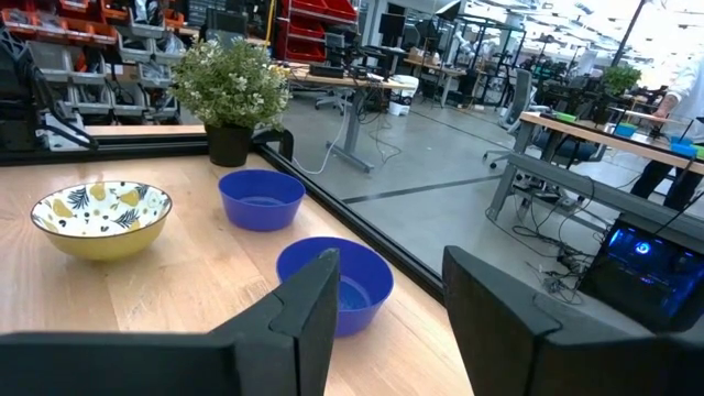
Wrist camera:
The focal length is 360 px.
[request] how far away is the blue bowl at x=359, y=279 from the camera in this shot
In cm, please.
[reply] 40.6 cm or so.
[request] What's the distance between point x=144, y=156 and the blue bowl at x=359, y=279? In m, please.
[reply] I'd say 0.470 m.
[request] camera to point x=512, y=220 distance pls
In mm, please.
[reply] Estimated at 2845 mm.
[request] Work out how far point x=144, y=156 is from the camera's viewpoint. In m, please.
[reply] The camera is 0.624 m from point x=144, y=156.
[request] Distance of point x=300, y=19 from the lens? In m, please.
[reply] Approximately 4.632 m.
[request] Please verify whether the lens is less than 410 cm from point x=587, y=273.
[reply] Yes
